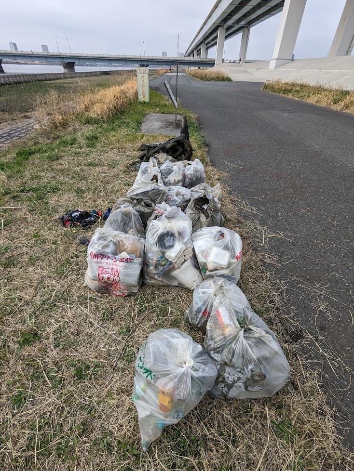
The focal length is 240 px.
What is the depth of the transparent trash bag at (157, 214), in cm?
225.0
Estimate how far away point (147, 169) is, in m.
2.95
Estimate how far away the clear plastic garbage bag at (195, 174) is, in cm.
306.6
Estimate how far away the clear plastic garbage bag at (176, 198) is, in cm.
256.6
